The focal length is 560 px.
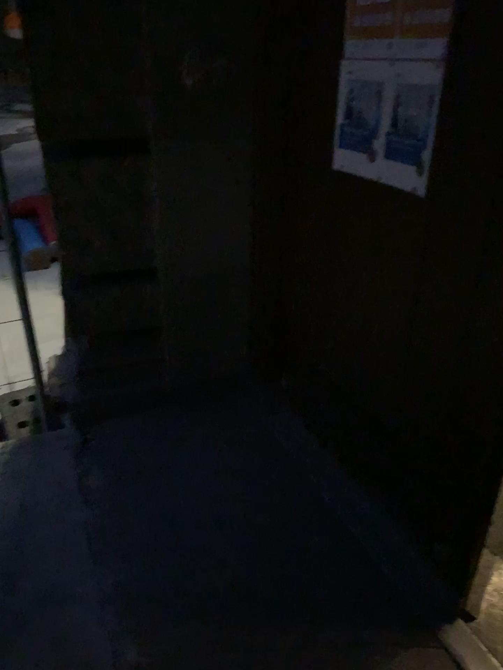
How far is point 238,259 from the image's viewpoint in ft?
7.60

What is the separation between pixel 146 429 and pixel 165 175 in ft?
3.45

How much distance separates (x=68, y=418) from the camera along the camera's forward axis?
7.95ft

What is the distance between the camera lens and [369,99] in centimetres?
156

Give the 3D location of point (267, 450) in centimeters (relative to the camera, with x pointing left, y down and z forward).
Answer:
(-7, 49, 224)

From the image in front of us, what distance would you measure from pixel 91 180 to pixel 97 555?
1.31 m

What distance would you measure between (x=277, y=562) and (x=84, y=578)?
1.96 ft

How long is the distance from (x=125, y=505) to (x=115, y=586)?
336mm

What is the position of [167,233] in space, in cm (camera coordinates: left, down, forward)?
(33, -37, 219)

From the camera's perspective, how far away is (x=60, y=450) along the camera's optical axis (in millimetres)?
2256

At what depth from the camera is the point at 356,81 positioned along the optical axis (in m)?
1.60

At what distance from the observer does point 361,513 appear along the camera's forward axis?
1.91 m

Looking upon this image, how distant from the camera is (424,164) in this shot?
4.51ft

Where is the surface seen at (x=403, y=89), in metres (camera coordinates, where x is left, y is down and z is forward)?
(-0.39, -0.61, 1.41)

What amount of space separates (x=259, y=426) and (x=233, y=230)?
0.84m

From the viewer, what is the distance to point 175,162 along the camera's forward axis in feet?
6.76

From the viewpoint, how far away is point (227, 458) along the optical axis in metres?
2.20

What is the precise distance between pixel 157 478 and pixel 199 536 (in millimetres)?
335
